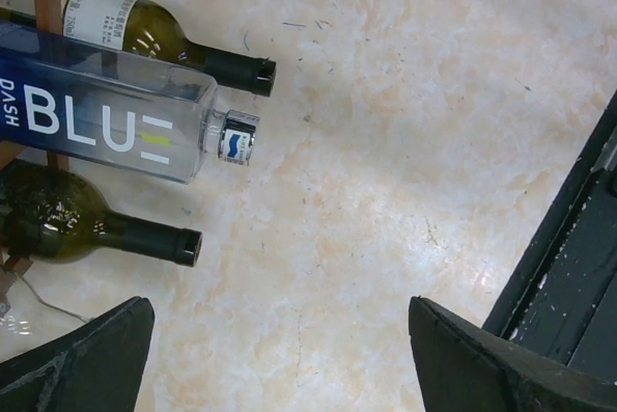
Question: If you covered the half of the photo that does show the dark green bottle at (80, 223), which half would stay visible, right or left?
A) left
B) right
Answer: B

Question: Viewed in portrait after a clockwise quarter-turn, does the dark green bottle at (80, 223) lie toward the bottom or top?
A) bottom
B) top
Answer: B

